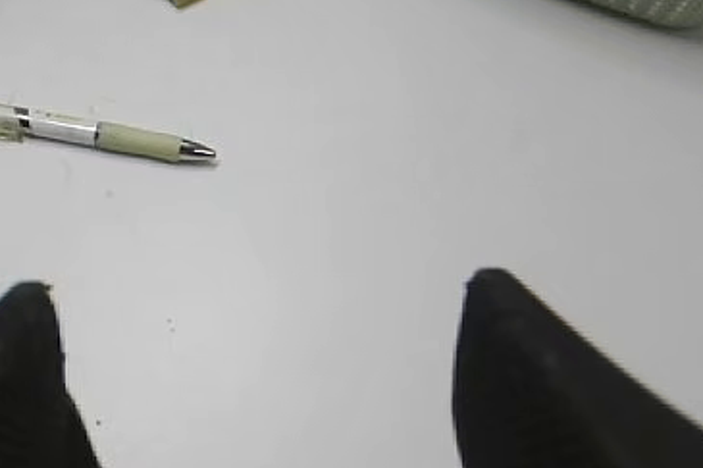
How much further along its pointing direction must the tool tip go to reach the level of the pen at (68, 128)?
(a) 0.296 m
(b) 0.445 m
(a) 0.296 m
Compared with the jaws, is the pen at (68, 128) on the left or the right?
(a) left
(b) right
(a) left
